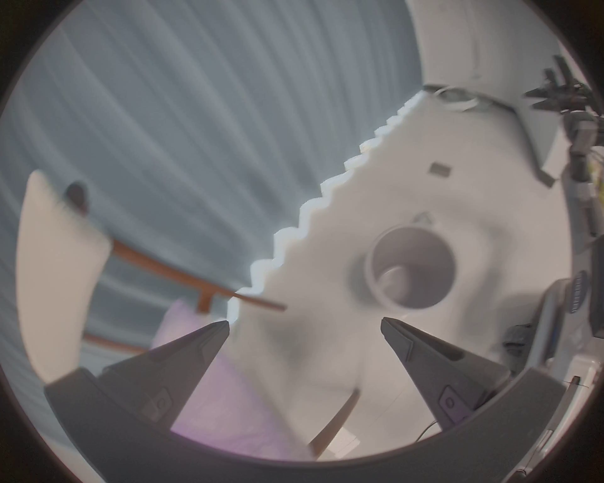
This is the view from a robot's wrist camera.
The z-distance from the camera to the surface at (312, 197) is 81.3 cm.
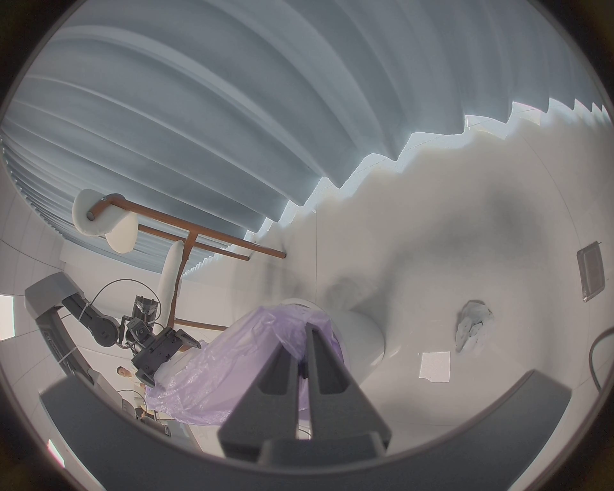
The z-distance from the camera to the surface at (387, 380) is 31.4 cm.
